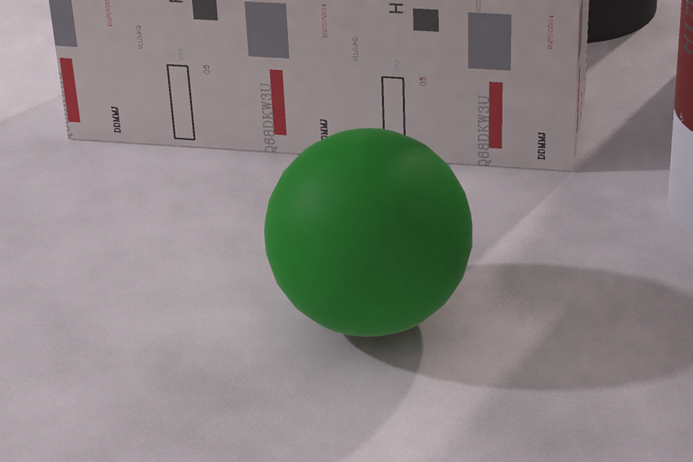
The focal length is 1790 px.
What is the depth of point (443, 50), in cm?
64.7
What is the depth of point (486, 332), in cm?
58.1
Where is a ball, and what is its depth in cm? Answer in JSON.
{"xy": [368, 232], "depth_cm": 53.9}
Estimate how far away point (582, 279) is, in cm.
60.5
